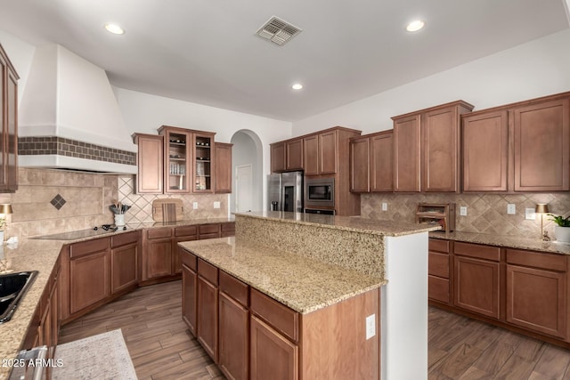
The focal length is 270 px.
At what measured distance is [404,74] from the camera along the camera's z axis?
3.73 metres

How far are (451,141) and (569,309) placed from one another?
192 centimetres

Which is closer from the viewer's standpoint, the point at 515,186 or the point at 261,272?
the point at 261,272

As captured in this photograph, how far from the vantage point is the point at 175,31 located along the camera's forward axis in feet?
8.85

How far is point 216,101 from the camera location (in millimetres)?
4820

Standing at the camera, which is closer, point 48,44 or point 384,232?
point 384,232

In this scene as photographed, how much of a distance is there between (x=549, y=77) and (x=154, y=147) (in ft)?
16.8

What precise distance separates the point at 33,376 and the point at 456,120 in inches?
158

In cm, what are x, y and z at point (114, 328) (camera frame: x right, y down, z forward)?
(-178, 145, 277)

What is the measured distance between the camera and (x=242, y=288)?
1697 millimetres

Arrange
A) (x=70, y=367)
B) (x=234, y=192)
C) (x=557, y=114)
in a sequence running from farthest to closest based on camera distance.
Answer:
(x=234, y=192) > (x=557, y=114) > (x=70, y=367)

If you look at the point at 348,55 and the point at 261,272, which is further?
the point at 348,55

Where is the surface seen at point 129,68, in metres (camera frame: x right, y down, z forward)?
(-2.05, -1.61, 3.51)

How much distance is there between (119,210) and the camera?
3871 millimetres

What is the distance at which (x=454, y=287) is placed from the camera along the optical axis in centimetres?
304

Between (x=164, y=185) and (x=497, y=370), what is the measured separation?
178 inches

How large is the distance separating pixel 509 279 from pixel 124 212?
4.80 meters

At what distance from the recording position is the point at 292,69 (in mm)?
3564

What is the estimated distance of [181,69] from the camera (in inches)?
140

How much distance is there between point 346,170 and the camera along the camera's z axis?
457 centimetres

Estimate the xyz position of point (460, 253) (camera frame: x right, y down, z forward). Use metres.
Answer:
(1.97, 0.71, 2.99)

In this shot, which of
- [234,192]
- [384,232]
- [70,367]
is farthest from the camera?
[234,192]

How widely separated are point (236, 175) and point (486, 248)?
605 cm
